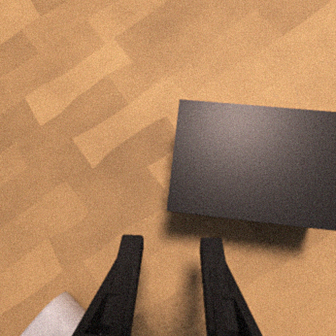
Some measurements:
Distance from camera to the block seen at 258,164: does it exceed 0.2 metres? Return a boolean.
false
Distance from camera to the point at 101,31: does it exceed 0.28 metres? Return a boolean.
false
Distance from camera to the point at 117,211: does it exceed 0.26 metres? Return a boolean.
false
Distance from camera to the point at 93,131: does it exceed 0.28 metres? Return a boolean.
false
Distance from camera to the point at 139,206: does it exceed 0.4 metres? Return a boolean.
false
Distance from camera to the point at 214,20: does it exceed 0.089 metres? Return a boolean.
true
